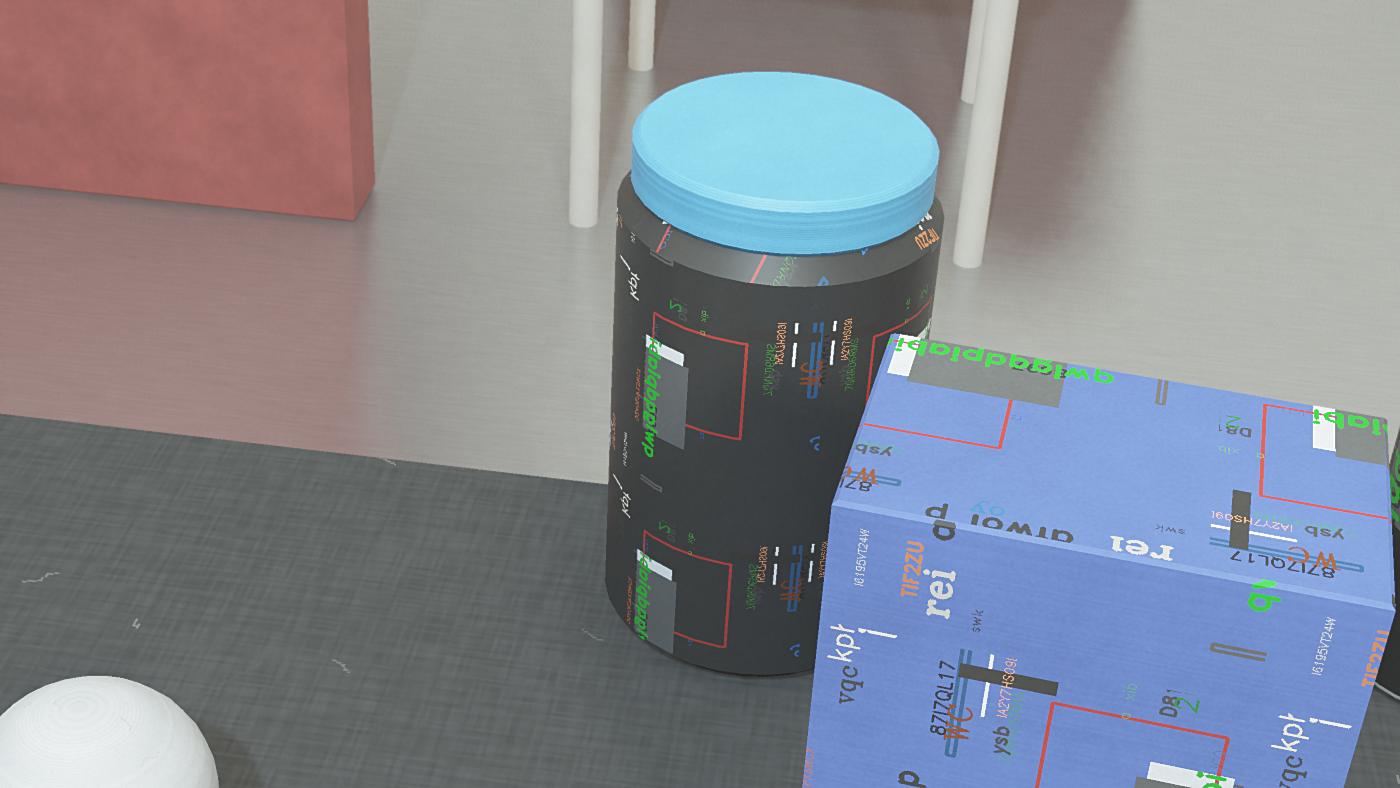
Between the spot at [1285, 744] and the jar seen at [754, 349], the one that lies farther from the camera is the jar seen at [754, 349].
Taking depth into account, the spot at [1138, 227] and the jar seen at [754, 349] are 167.7 centimeters apart.
From the lens, the spot at [779, 74] is about 54.7 centimeters away.
The distance between the camera and the spot at [881, 653] comes out to 37.0 centimeters.
The camera sees the spot at [964, 467] at a depth of 36.6 centimeters.
Of the spot at [1138, 227] and the spot at [1281, 526], the one in front from the camera's view is the spot at [1281, 526].
Relative to the camera, the spot at [1012, 295] sits at a depth of 198.9 centimeters.
distance from the spot at [964, 467] to the spot at [779, 74] is roughly 20.7 centimeters
